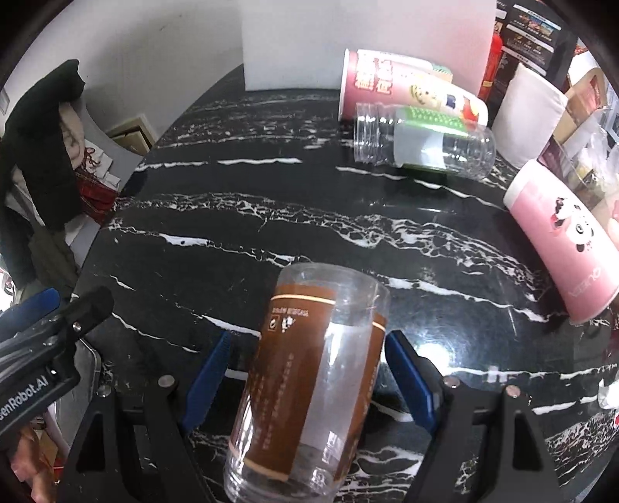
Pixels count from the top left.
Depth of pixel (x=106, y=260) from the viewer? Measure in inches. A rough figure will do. about 7in
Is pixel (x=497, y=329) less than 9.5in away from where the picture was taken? yes
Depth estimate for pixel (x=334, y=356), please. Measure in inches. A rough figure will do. about 3in
